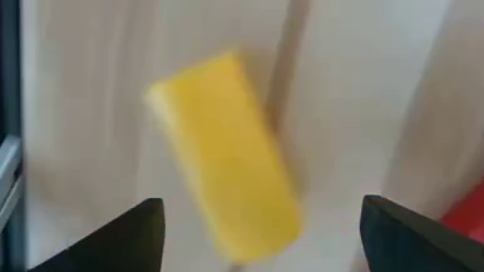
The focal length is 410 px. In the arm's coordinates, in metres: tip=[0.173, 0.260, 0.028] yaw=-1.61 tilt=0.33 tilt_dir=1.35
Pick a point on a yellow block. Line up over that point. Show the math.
Yellow block: at (227, 156)
Going straight down, the gripper lands at: (283, 181)
Error right in the image ≈ -0.017 m
Error up in the image ≈ 0.009 m
Image right, in the arm's axes = (cos(yaw), sin(yaw)) = (cos(-1.61), sin(-1.61)) = (-0.039, -0.999)
Image up, in the arm's axes = (-sin(yaw), cos(yaw)) = (0.999, -0.039)
Move = error right * image right + error up * image up = -0.017 * (-0.039, -0.999) + 0.009 * (0.999, -0.039) = (0.010, 0.017) m
Target = tip + move = (0.173, 0.260) + (0.010, 0.017) = (0.183, 0.277) m
Length of the move = sqrt(0.010^2 + 0.017^2) = 0.01972 m
Lined up to begin with (within 0.02 m)? 0.01972 < 0.02, so yes
